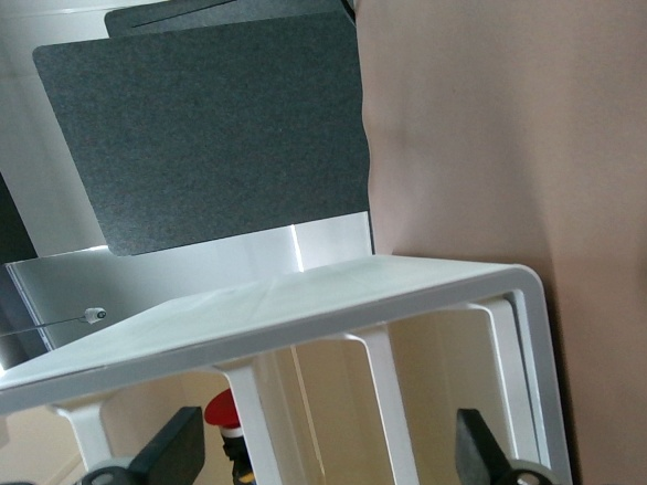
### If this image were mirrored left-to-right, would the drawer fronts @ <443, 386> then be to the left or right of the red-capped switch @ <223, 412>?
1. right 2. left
2. left

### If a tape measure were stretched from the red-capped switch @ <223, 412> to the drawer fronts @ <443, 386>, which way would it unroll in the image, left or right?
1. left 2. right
2. right

